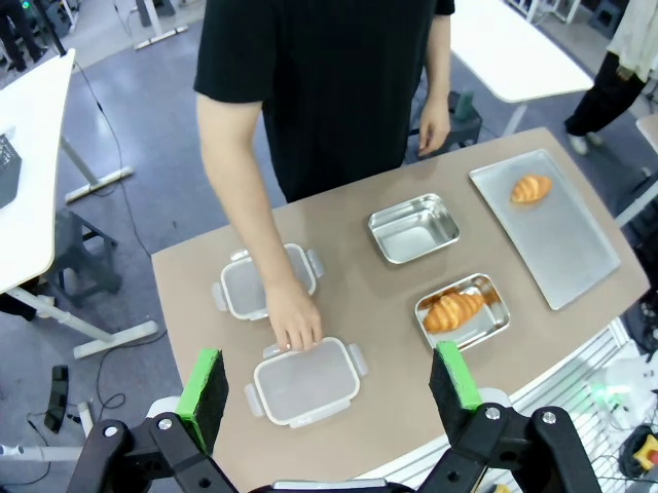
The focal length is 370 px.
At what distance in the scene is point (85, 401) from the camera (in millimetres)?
1450

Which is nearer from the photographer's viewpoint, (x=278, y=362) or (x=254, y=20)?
(x=254, y=20)

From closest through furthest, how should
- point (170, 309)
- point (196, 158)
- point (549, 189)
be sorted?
point (170, 309), point (549, 189), point (196, 158)

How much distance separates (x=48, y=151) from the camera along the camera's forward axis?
97.5 cm

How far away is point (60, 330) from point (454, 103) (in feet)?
7.735

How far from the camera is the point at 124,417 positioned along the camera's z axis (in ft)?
4.706

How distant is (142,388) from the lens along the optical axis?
1498 millimetres

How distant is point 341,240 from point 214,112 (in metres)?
0.400

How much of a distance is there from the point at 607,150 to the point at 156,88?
10.981 feet

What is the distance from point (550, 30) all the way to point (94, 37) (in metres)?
4.619

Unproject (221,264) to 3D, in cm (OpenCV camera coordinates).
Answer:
(-23.4, 2.7, 79.4)

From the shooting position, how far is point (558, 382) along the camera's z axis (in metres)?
0.806

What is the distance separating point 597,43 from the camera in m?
2.899

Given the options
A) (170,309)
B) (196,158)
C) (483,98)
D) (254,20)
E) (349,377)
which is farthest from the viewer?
(483,98)

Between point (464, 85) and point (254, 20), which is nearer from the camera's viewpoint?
point (254, 20)

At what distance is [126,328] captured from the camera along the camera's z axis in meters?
1.623

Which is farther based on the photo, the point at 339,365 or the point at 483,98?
the point at 483,98

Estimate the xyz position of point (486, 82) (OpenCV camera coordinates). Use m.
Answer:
(0.533, -0.572, 1.092)

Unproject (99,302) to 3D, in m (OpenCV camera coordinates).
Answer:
(-1.189, 0.261, 1.670)

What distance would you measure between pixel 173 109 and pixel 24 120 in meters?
1.234

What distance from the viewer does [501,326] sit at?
2.295 feet

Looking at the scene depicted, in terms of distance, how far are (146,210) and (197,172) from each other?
14.20 inches

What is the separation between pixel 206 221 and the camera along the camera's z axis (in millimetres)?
1856
